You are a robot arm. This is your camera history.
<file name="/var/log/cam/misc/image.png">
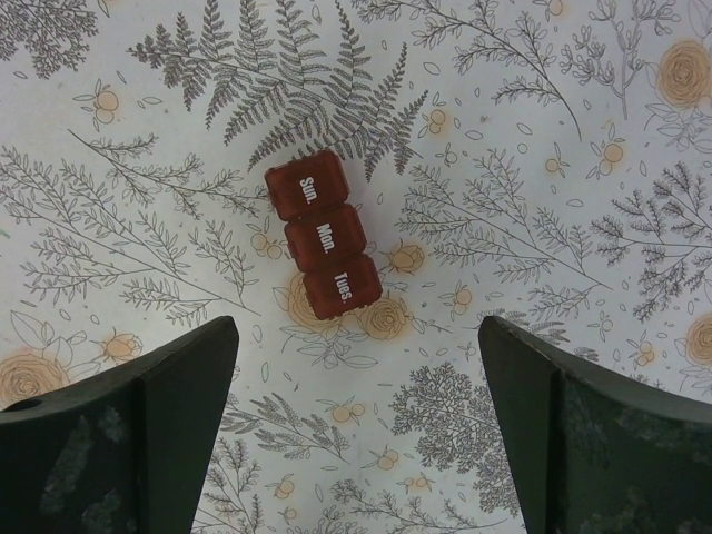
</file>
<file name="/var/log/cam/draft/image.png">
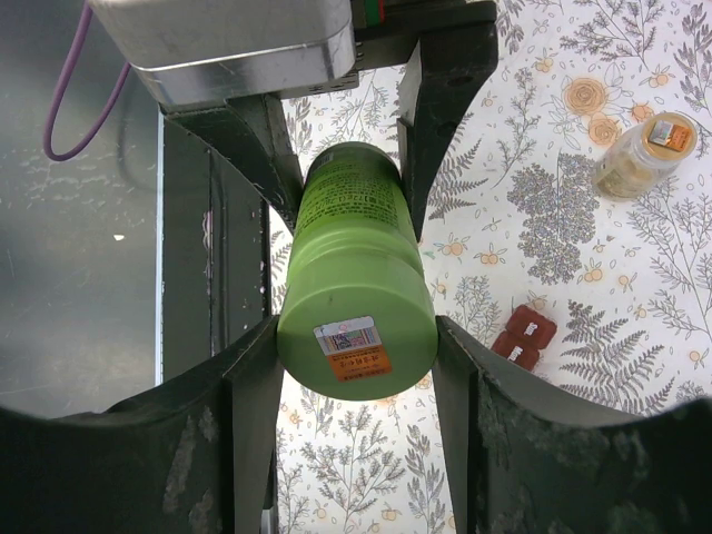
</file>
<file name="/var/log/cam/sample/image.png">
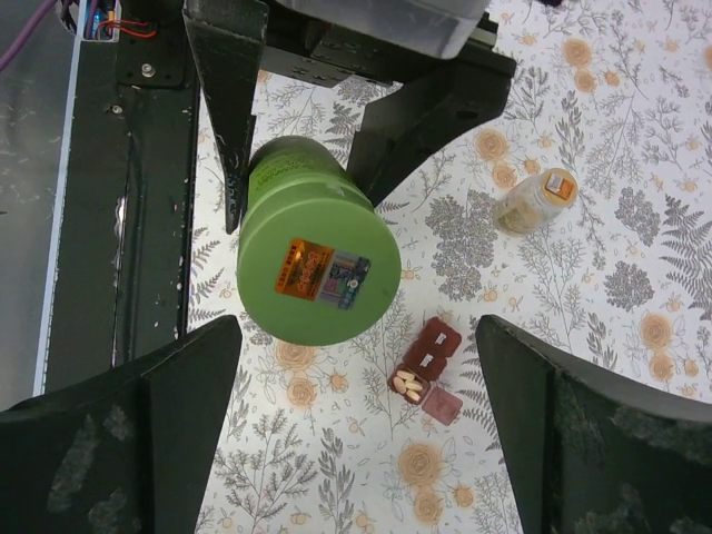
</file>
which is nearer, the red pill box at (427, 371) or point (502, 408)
point (502, 408)
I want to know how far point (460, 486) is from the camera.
445 mm
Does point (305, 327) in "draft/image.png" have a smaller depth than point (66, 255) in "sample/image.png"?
yes
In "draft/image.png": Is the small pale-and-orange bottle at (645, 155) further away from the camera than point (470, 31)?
yes
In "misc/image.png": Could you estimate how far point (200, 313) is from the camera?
251 mm
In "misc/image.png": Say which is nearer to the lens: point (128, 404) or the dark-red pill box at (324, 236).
point (128, 404)
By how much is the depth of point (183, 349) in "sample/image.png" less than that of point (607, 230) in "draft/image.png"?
305 mm
